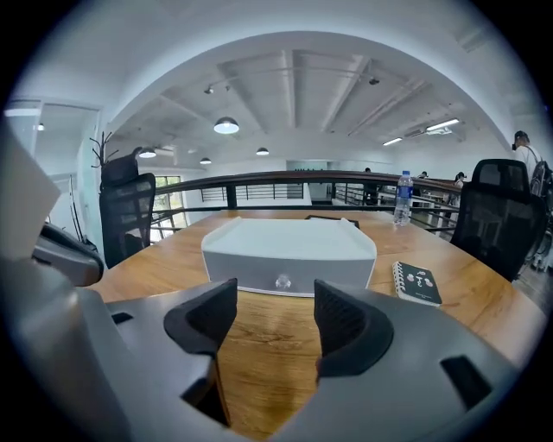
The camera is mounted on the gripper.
What's the camera depth reading for point (287, 249)?
A: 0.17 m B: 0.05 m C: 0.07 m D: 0.11 m
-> A
More than 0.1 m between the camera and the box at (289, 246)?
A: Yes B: No
-> A
What's the distance to point (317, 99) from the camera position?
A: 3.21 m B: 1.78 m
-> A
What's the depth of point (298, 135) in this frame?
A: 0.54 m B: 5.12 m C: 1.15 m D: 2.43 m
-> B
